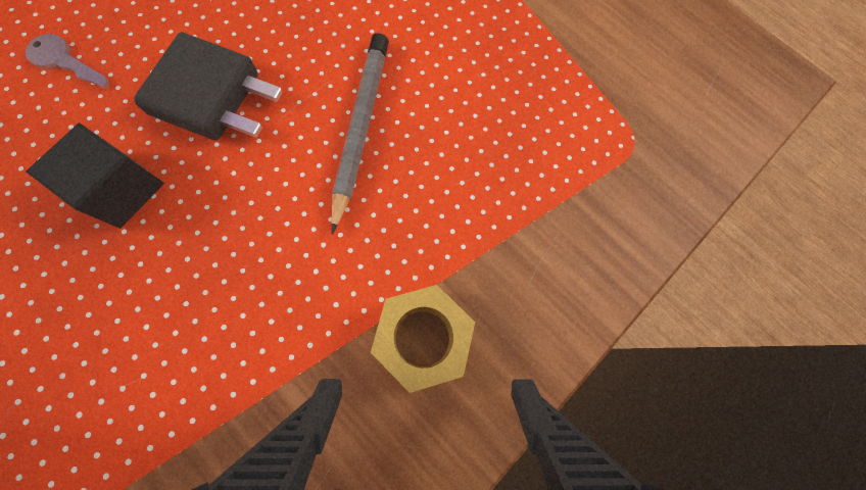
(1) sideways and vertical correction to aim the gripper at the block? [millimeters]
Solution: About 137 millimeters left and 78 millimeters up.
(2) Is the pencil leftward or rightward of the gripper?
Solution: The answer is left.
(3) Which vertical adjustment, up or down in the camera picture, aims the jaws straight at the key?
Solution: Shift up, then it points at the key.
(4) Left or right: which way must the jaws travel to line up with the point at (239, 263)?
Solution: Left, no doubt.
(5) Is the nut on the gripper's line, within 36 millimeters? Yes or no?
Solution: yes
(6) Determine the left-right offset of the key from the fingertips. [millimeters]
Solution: 190 millimeters left.
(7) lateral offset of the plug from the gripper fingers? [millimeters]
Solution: It comes to 108 millimeters left.
